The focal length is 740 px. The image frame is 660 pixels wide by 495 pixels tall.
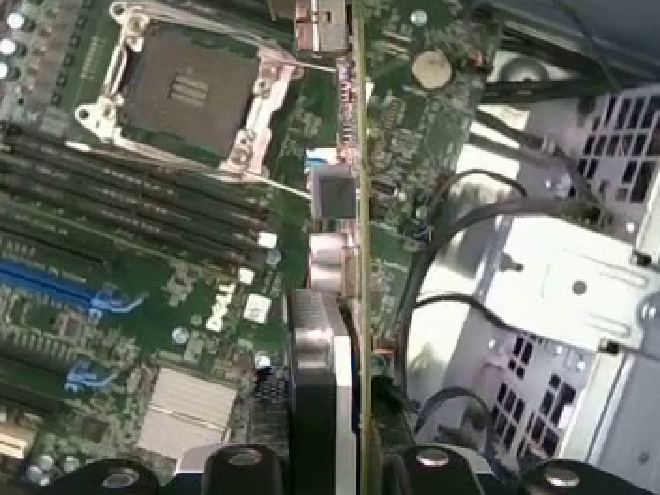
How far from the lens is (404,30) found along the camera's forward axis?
374 mm

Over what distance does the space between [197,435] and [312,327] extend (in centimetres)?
26.3

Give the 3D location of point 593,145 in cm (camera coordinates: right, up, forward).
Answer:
(13.7, 5.4, 38.8)

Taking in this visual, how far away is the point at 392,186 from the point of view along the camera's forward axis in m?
0.372

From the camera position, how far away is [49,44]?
1.174 feet

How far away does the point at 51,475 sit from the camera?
1.257ft

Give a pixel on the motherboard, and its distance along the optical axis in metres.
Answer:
[74, 152], 0.365 metres

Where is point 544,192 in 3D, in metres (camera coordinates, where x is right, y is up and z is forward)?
(0.116, 0.031, 0.404)

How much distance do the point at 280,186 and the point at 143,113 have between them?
0.258ft

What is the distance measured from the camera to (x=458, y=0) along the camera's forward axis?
0.373 metres

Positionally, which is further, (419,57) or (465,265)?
(465,265)

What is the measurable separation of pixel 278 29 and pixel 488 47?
4.30 inches

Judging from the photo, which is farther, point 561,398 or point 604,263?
point 561,398

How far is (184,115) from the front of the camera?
0.367 metres

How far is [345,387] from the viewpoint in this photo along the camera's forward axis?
0.135m

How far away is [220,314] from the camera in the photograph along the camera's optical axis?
384 mm

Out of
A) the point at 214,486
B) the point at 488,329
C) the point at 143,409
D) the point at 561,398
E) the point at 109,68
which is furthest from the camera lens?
the point at 488,329

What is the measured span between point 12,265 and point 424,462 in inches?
12.41
